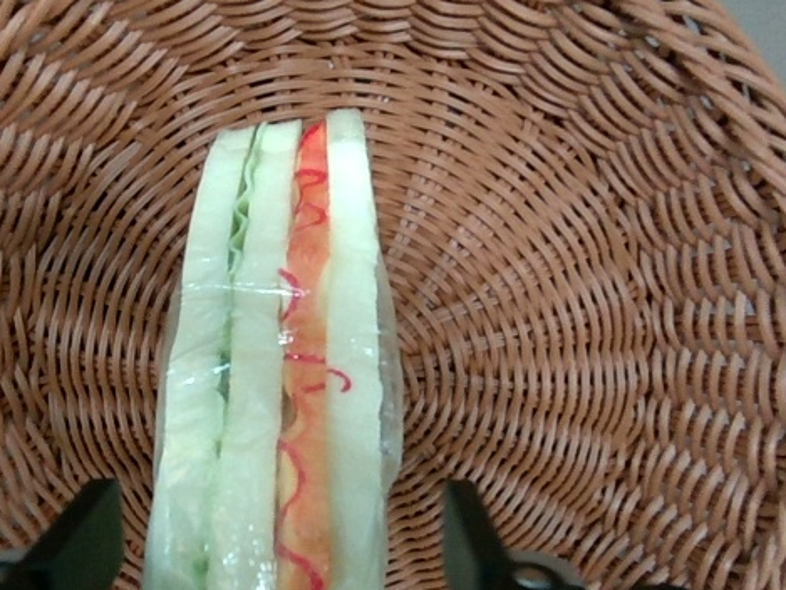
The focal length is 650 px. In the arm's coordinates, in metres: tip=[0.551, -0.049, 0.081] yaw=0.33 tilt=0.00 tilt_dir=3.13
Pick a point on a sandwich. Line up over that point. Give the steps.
Sandwich: at (280, 434)
Going straight down, the gripper lands at: (286, 500)
Gap right in the picture: about 0.000 m
Gap up in the picture: about 0.025 m
Picture right, in the arm's axes = (cos(yaw), sin(yaw)) = (cos(0.33), sin(0.33)) = (0.946, 0.324)
Picture up, in the arm's axes = (-sin(yaw), cos(yaw)) = (-0.324, 0.946)
Move = gap right * picture right + gap up * picture up = 0.000 * (0.946, 0.324) + 0.025 * (-0.324, 0.946) = (-0.008, 0.024) m
Goal = tip + move = (0.551, -0.049) + (-0.008, 0.024) = (0.543, -0.025) m
Length of the move = sqrt((-0.008)^2 + 0.024^2) = 0.025 m
Lined up before moving (within 0.02 m)? 0.025 >= 0.02, so no
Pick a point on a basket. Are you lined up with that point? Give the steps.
Basket: at (599, 217)
Going straight down, the gripper lands at: (286, 500)
Gap right in the picture: about 0.102 m
Gap up in the picture: about 0.066 m
Picture right, in the arm's axes = (cos(yaw), sin(yaw)) = (cos(0.33), sin(0.33)) = (0.946, 0.324)
Picture up, in the arm's axes = (-sin(yaw), cos(yaw)) = (-0.324, 0.946)
Move = gap right * picture right + gap up * picture up = 0.102 * (0.946, 0.324) + 0.066 * (-0.324, 0.946) = (0.075, 0.095) m
Goal = tip + move = (0.551, -0.049) + (0.075, 0.095) = (0.626, 0.046) m
Length of the move = sqrt(0.075^2 + 0.095^2) = 0.121 m
Lined up (within 0.02 m)? 0.121 >= 0.02, so no
